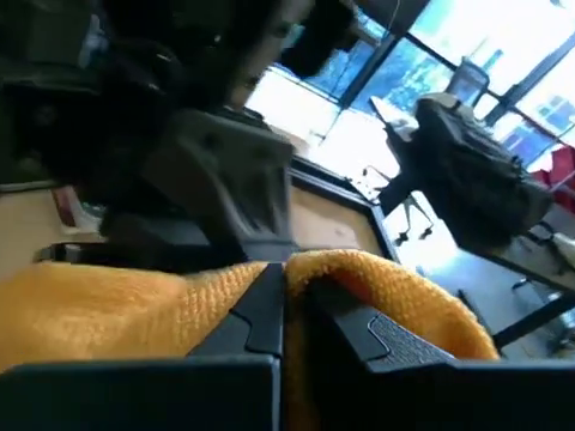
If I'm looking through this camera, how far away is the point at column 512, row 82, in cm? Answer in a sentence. Looking through the camera, the point at column 512, row 82 is about 335.6cm away.
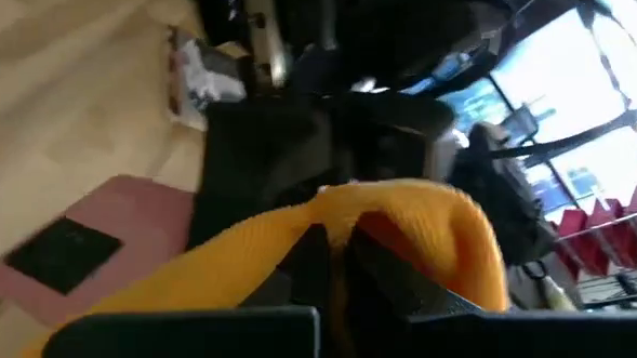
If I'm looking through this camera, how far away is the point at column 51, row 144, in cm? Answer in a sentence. Looking through the camera, the point at column 51, row 144 is about 27.8cm away.
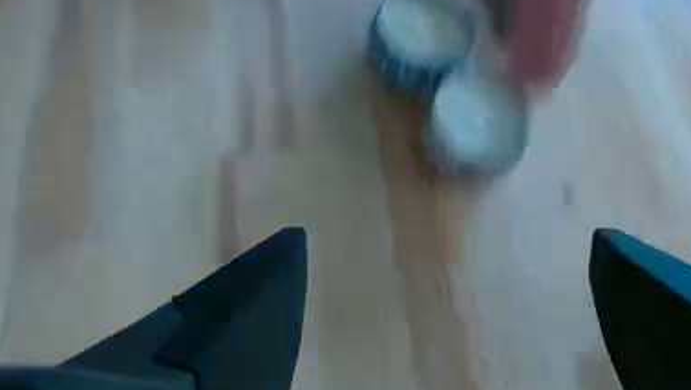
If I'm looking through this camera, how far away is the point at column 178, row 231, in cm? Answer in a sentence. Looking through the camera, the point at column 178, row 231 is about 29.5cm away.
